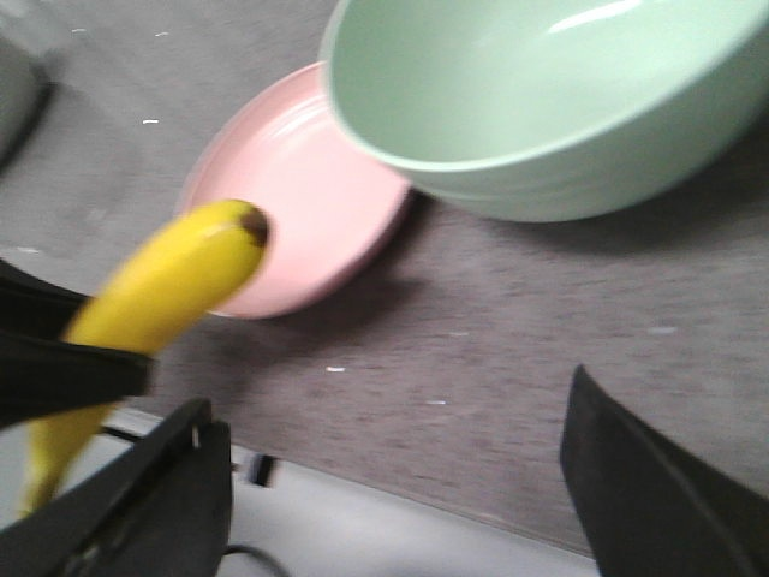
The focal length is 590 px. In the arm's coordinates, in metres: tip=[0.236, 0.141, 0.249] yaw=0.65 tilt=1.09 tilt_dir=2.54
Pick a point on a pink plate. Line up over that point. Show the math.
Pink plate: pixel (281, 156)
Where the gripper would land: (597, 562)
Gap right in the picture ≈ -0.159 m
Gap up in the picture ≈ 0.284 m
Picture right, in the arm's axes = (cos(yaw), sin(yaw)) = (cos(0.65), sin(0.65)) = (0.796, 0.605)
Picture up, in the arm's axes = (-sin(yaw), cos(yaw)) = (-0.605, 0.796)
Move = gap right × picture right + gap up × picture up = -0.159 × (0.796, 0.605) + 0.284 × (-0.605, 0.796) = (-0.298, 0.130) m
Goal = tip + move = (0.236, 0.141) + (-0.298, 0.130) = (-0.062, 0.271) m
Length of the move = √((-0.298)² + 0.130²) = 0.325 m
Lined up before the move (within 0.02 m)? 0.325 ≥ 0.02, so no
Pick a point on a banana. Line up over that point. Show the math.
Banana: pixel (198, 259)
Where the gripper would land: (597, 562)
Gap right in the picture ≈ -0.109 m
Gap up in the picture ≈ 0.109 m
Picture right, in the arm's axes = (cos(yaw), sin(yaw)) = (cos(0.65), sin(0.65)) = (0.796, 0.605)
Picture up, in the arm's axes = (-sin(yaw), cos(yaw)) = (-0.605, 0.796)
Move = gap right × picture right + gap up × picture up = -0.109 × (0.796, 0.605) + 0.109 × (-0.605, 0.796) = (-0.153, 0.021) m
Goal = tip + move = (0.236, 0.141) + (-0.153, 0.021) = (0.083, 0.162) m
Length of the move = √((-0.153)² + 0.021²) = 0.154 m
Lined up before the move (within 0.02 m)? 0.154 ≥ 0.02, so no
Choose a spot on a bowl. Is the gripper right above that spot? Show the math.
Bowl: pixel (565, 108)
Where the gripper would land: (597, 562)
Gap right in the picture ≈ 0.036 m, after correcting for the viewing angle (in raw pixels, the point is left of the landing spot)
Gap up in the picture ≈ 0.203 m
Picture right, in the arm's axes = (cos(yaw), sin(yaw)) = (cos(0.65), sin(0.65)) = (0.796, 0.605)
Picture up, in the arm's axes = (-sin(yaw), cos(yaw)) = (-0.605, 0.796)
Move = gap right × picture right + gap up × picture up = 0.036 × (0.796, 0.605) + 0.203 × (-0.605, 0.796) = (-0.094, 0.183) m
Goal = tip + move = (0.236, 0.141) + (-0.094, 0.183) = (0.142, 0.324) m
Length of the move = √((-0.094)² + 0.183²) = 0.206 m
Lined up (within 0.02 m)? 0.206 ≥ 0.02, so no
